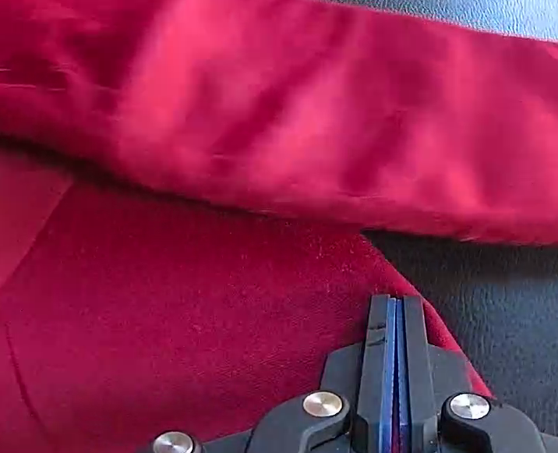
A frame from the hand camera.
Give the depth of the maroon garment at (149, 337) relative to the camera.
5.0 inches
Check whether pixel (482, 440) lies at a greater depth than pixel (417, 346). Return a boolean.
false
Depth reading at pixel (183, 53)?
6.7 inches
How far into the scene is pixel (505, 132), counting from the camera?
5.5 inches
